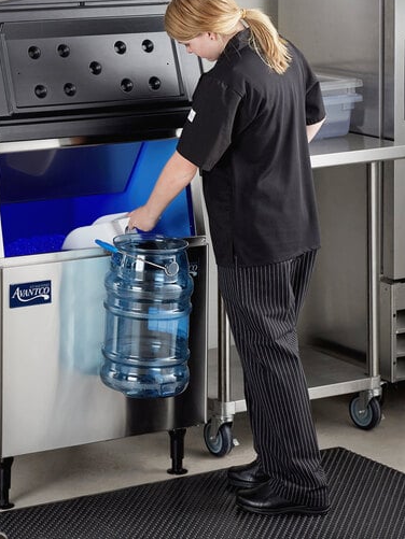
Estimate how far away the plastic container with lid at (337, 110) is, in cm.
716.5
